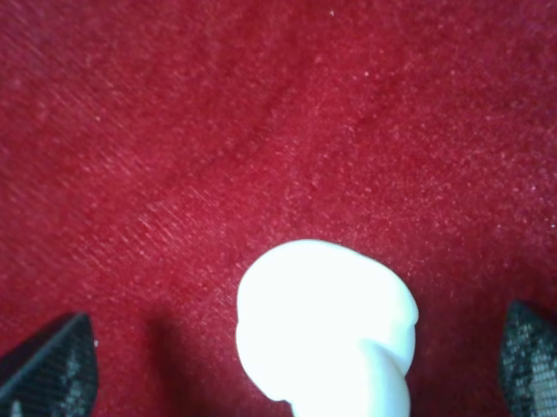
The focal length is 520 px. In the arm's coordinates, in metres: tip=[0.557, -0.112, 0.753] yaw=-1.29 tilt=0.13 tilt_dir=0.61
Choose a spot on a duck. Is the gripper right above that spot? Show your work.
Duck: at (325, 334)
Spot straight below the gripper: (297, 342)
Offset right in the image ≈ 0.006 m
Offset up in the image ≈ 0.002 m
Image right, in the arm's axes = (cos(yaw), sin(yaw)) = (cos(-1.29), sin(-1.29)) = (0.277, -0.961)
Image up, in the arm's axes = (-sin(yaw), cos(yaw)) = (0.961, 0.277)
Move = offset right * image right + offset up * image up = 0.006 * (0.277, -0.961) + 0.002 * (0.961, 0.277) = (0.004, -0.005) m
Goal = tip + move = (0.557, -0.112) + (0.004, -0.005) = (0.561, -0.117) m
Length of the move = sqrt(0.004^2 + (-0.005)^2) = 0.006 m
Lined up (within 0.02 m)? 0.006 < 0.02, so yes
